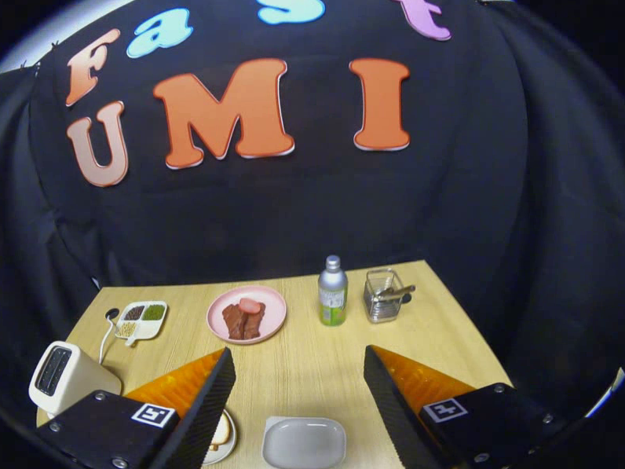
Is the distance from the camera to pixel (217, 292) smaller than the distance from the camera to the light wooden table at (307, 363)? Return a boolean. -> False
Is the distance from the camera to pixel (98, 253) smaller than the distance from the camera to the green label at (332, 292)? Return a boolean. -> False
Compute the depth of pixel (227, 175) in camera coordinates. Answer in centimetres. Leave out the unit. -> 67.8
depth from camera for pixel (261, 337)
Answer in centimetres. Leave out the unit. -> 52.5
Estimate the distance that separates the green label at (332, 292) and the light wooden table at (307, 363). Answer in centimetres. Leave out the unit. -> 18.3
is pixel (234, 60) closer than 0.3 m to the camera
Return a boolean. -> False
